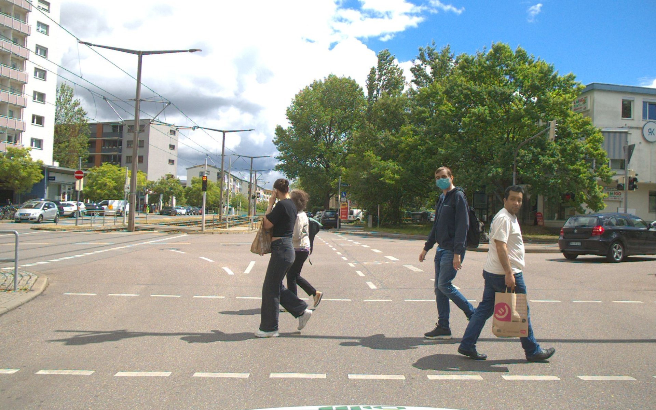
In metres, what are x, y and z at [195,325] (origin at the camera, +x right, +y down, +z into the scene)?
(-1.73, 1.48, 6.92)

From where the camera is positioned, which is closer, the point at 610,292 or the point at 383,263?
the point at 610,292

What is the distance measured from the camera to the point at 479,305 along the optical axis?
18.2 ft

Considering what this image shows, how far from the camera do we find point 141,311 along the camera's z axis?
777cm

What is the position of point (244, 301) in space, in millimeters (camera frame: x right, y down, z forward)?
(-1390, 1497, 8639)

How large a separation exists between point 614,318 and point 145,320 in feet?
20.8

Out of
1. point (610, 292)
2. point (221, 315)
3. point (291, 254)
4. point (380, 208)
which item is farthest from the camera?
point (380, 208)

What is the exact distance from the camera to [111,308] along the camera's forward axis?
26.0 ft

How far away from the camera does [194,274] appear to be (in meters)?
11.8

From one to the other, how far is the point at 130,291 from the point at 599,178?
1485 inches

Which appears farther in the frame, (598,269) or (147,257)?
(147,257)

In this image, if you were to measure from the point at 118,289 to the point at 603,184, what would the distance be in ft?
131

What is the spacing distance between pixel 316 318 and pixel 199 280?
507 cm

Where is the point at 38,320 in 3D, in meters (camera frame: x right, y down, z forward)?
(-3.70, 1.42, 6.93)

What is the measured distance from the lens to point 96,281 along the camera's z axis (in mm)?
10603

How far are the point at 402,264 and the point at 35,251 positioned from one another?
1121 cm

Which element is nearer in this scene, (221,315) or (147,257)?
(221,315)

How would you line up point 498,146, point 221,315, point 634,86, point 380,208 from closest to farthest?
point 221,315
point 498,146
point 634,86
point 380,208

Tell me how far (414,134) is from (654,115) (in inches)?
773

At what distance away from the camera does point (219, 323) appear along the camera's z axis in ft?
23.2

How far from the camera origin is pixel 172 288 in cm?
985

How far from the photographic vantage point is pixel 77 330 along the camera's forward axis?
6559mm

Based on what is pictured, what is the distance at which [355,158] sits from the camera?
197ft
